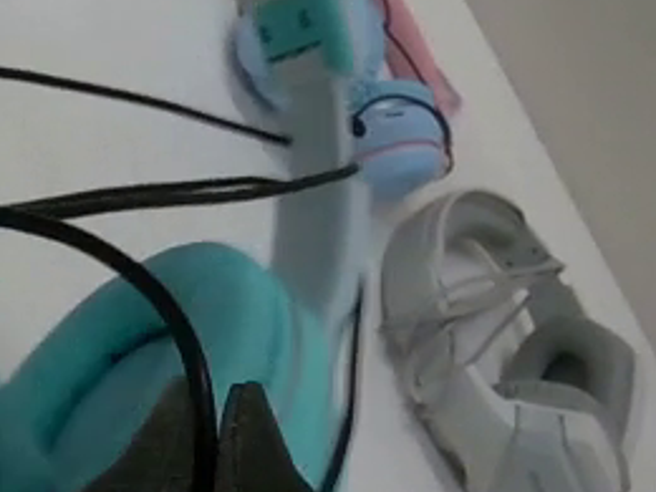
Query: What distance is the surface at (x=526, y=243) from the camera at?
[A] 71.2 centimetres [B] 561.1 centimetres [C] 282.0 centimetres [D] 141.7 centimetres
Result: [A] 71.2 centimetres
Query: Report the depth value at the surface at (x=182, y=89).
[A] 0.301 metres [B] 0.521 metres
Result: [B] 0.521 metres
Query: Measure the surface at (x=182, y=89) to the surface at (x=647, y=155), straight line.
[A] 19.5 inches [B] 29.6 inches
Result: [A] 19.5 inches
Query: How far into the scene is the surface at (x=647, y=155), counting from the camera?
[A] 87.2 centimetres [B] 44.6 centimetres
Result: [A] 87.2 centimetres
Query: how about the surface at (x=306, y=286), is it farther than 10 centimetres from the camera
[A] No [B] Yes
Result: [B] Yes
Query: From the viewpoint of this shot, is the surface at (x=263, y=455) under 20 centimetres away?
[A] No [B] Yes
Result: [B] Yes
